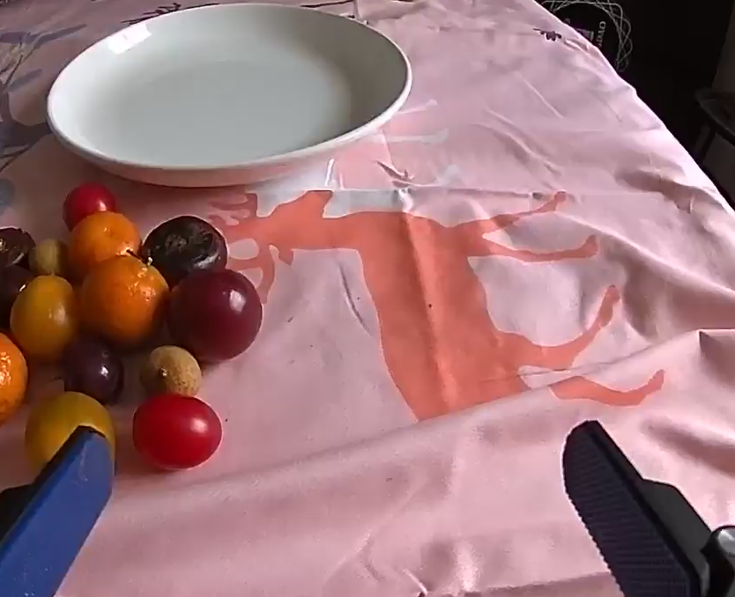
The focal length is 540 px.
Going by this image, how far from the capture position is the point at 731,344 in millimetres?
231

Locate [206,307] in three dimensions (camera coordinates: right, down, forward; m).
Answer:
(-0.064, 0.004, 0.210)

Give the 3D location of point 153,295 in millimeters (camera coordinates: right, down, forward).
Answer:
(-89, -1, 214)

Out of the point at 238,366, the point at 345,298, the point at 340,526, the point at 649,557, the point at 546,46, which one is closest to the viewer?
the point at 649,557

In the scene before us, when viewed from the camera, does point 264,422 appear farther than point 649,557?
Yes

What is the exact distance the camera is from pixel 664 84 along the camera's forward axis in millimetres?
1305

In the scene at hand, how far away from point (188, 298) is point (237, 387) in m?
0.043

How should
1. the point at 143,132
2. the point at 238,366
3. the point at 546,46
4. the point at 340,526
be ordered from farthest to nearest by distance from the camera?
the point at 546,46
the point at 143,132
the point at 238,366
the point at 340,526

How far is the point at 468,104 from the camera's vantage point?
0.381m

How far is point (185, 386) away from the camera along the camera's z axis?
200mm

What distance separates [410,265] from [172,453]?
14.9cm

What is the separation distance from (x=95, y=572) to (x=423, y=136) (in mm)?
311

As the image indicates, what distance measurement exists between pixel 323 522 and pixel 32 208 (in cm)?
25.3

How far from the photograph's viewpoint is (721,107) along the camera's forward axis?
1.138 metres

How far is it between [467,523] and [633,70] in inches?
58.46

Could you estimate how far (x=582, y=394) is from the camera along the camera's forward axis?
208mm

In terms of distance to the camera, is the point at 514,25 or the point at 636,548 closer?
the point at 636,548

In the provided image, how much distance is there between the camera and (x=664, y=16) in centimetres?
116.0

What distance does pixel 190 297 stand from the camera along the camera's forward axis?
0.694 feet

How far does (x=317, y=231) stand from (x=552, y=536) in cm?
18.9

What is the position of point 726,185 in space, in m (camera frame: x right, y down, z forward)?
(1.038, -0.311, 1.288)

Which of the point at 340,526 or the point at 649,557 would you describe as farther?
the point at 340,526

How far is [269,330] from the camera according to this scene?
0.242 meters
